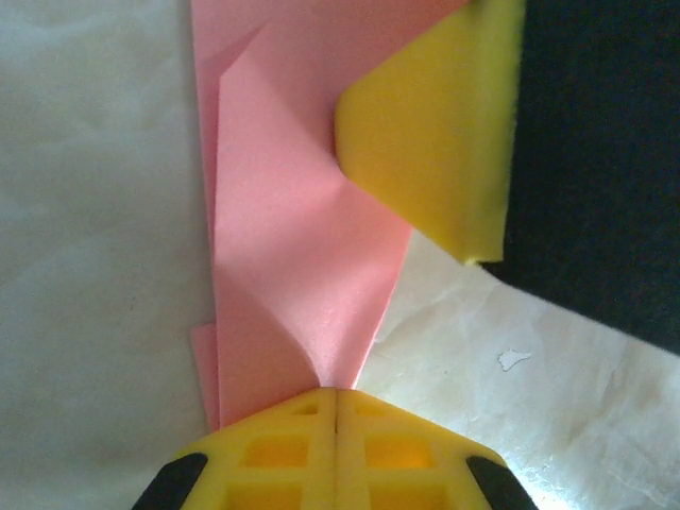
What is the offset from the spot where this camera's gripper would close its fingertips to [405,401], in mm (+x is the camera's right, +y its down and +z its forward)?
(18, 3, 14)

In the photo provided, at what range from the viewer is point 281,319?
0.265 feet

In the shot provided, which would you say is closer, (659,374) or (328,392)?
(328,392)

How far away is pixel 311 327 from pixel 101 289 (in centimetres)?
3.9

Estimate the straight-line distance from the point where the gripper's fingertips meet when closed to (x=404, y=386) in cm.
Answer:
2.2

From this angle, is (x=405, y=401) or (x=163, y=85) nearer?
(x=163, y=85)

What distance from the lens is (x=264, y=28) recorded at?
0.224ft

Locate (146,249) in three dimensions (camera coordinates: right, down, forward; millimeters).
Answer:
(-30, -2, 68)

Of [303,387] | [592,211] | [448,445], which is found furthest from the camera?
[303,387]

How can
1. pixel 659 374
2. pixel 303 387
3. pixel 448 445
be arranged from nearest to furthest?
pixel 448 445 → pixel 303 387 → pixel 659 374

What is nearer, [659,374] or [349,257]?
[349,257]

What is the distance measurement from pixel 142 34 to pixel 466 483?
0.259 feet

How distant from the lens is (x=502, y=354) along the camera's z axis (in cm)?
12.6

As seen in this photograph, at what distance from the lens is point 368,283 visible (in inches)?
3.54

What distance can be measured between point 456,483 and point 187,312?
0.165 feet

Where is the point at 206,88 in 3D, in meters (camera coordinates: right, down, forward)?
(-0.020, -0.027, 0.067)

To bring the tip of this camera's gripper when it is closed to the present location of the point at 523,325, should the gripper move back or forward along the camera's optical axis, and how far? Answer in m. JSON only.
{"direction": "forward", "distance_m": 0.035}

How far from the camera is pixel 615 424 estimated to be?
0.602 feet

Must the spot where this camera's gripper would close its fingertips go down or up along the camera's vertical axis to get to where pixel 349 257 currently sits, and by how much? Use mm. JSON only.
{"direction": "up", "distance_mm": 34}

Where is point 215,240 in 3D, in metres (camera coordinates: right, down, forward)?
(-0.020, -0.003, 0.072)

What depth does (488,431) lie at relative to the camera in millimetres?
131

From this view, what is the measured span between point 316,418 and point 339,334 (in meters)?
0.019

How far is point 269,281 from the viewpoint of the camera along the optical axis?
0.256 ft

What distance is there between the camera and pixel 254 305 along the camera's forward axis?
7.8cm

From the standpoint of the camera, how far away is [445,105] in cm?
5.2

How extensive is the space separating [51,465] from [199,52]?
0.071m

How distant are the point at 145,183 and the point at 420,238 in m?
0.060
